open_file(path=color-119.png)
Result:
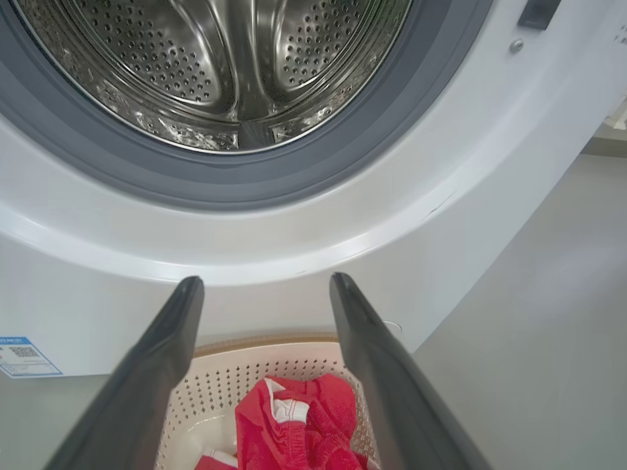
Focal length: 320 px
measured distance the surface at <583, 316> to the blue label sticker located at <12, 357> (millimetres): 1064
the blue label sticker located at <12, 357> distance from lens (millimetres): 324
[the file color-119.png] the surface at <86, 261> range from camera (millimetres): 255
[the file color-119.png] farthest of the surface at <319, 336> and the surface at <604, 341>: surface at <604, 341>
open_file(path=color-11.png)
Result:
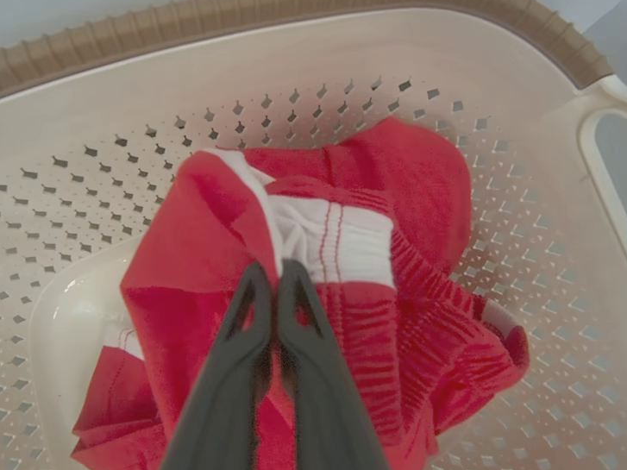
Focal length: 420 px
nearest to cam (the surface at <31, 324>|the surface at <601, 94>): surface at <601, 94>
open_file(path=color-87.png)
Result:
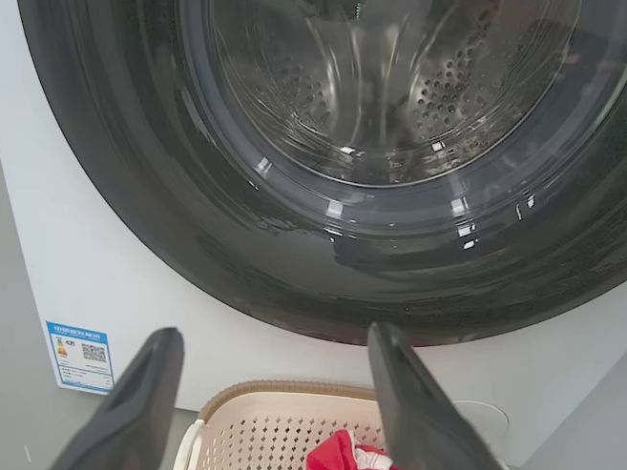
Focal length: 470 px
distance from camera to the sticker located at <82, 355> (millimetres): 492
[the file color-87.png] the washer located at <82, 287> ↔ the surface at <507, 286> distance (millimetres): 393
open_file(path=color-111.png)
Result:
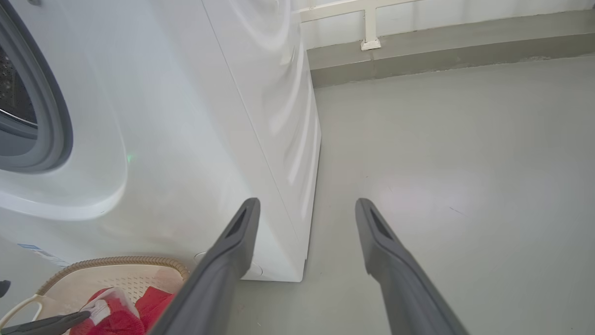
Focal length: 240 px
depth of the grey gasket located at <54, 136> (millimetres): 248
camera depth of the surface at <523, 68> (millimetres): 782
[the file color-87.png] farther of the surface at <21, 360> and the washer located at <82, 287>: surface at <21, 360>
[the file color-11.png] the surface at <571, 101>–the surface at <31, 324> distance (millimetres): 279
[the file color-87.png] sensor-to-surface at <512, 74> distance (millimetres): 360
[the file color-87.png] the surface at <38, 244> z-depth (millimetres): 417
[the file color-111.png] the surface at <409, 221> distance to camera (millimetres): 465
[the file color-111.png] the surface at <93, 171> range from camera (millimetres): 282
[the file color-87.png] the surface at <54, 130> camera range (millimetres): 357
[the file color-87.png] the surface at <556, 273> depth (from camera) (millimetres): 384
